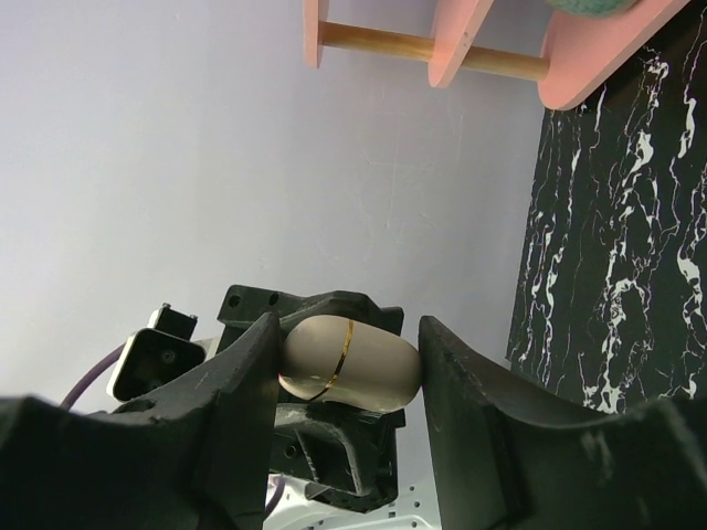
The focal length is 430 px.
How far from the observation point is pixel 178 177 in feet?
2.248

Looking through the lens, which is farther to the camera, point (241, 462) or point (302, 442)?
point (302, 442)

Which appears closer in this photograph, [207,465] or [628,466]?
[628,466]

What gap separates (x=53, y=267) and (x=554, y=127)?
2.648ft

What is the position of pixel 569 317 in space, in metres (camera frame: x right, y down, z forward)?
(0.262, 0.059, 0.533)

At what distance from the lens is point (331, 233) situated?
27.93 inches

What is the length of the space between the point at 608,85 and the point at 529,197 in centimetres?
20.2

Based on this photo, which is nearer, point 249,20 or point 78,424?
point 78,424

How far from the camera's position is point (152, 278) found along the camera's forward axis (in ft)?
2.304

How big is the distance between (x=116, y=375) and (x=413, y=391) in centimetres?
17.6

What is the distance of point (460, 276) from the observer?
0.728 meters

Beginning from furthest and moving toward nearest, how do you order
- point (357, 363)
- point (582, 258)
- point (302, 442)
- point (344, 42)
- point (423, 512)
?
point (344, 42) → point (582, 258) → point (423, 512) → point (302, 442) → point (357, 363)

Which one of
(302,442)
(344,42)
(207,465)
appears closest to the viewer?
(207,465)

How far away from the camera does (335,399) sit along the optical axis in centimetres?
13.7

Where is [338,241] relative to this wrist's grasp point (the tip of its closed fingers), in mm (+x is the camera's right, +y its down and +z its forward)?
(-30, -66, 562)

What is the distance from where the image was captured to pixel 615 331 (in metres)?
0.446

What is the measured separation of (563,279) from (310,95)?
1.521 feet

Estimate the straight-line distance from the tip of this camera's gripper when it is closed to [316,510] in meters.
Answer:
0.301

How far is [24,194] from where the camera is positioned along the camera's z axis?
0.675 meters

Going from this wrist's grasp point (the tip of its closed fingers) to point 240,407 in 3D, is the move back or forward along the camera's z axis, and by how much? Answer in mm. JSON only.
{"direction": "back", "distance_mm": 65}

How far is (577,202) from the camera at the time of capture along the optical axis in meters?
0.546

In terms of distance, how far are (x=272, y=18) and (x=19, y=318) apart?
2.071 ft

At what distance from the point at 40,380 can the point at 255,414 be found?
81.4cm

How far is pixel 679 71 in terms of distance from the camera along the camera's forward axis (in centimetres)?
40.1

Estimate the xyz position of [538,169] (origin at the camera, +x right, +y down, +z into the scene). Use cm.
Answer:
(27.7, -15.4, 66.0)

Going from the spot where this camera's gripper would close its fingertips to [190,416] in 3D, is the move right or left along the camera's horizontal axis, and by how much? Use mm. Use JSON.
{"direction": "left", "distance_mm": 24}

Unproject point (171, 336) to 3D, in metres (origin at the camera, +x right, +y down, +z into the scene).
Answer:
(-0.108, 0.039, 0.251)
